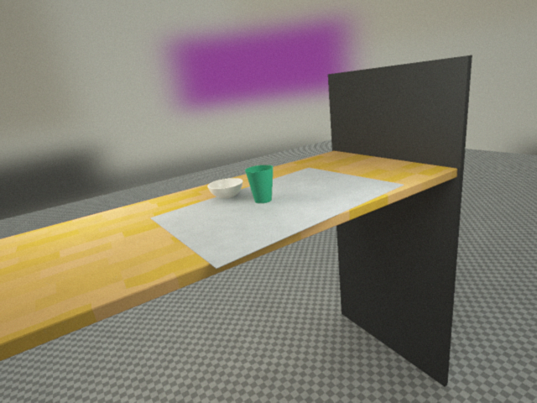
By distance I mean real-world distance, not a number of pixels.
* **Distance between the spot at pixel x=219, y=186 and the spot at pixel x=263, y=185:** 22.0 cm
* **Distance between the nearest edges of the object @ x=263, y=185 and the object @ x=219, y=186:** 5.6 cm
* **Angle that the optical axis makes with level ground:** 19 deg
